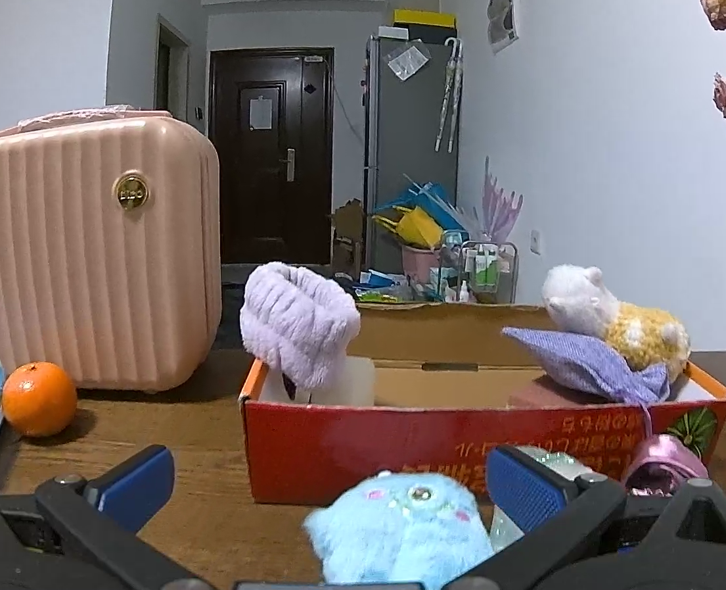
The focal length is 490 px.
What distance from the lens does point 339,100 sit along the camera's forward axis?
4.39 metres

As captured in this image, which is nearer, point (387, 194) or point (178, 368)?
point (178, 368)

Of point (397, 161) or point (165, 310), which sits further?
point (397, 161)

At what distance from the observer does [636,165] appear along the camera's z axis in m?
1.12

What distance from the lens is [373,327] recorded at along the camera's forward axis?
481mm

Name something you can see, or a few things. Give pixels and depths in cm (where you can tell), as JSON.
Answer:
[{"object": "lilac fluffy band", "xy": [299, 327]}, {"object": "red cardboard box", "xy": [453, 435], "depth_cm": 25.9}, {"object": "purple knit pouch", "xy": [591, 366], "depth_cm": 31.8}, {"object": "blue plush", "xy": [401, 537], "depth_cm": 20.7}, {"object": "pink suitcase", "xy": [66, 251], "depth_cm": 34.4}]

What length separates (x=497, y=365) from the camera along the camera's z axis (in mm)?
494

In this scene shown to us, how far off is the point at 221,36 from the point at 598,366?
4.78 metres

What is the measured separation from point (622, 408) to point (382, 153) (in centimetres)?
277.6

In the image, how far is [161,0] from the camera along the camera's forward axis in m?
2.81

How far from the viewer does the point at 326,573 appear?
200 mm

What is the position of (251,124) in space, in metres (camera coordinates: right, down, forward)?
(-1.029, -1.617, 4.370)

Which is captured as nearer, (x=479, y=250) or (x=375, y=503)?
(x=375, y=503)

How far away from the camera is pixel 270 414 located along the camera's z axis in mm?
253

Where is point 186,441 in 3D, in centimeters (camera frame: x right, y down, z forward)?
(-12.9, 10.7, 33.5)

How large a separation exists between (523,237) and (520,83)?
2.167ft

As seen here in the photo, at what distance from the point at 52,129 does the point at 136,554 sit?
380mm

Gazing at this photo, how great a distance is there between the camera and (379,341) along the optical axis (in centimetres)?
48.5
